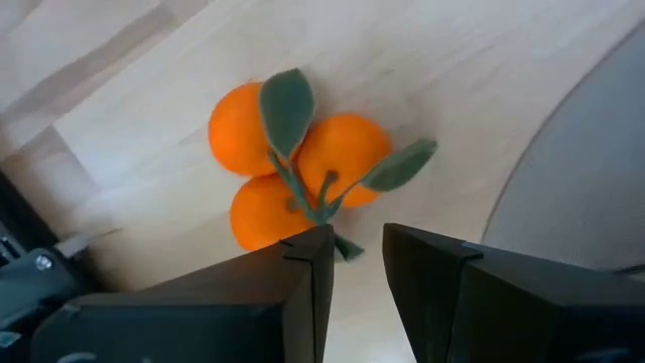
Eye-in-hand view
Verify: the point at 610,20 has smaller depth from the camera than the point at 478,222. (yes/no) Yes
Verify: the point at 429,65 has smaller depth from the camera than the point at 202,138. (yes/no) Yes
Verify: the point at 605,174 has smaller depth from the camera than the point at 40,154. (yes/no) Yes
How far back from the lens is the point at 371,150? Around 144 millimeters
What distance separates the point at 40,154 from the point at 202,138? Around 112 millimeters
